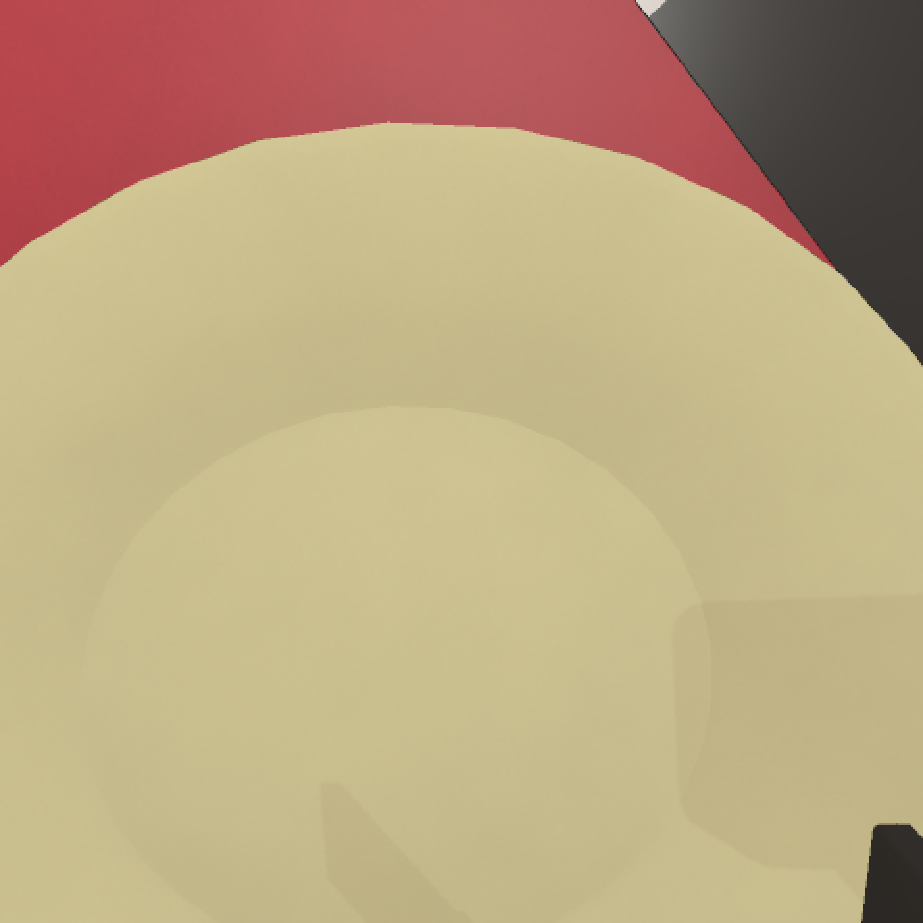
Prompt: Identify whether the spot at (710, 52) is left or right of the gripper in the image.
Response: right

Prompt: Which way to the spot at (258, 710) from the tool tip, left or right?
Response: left

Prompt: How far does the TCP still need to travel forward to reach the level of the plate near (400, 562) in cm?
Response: 8.5

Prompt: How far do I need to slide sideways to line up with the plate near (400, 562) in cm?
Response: 0.5 to the right

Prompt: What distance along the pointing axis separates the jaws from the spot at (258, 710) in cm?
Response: 8.4

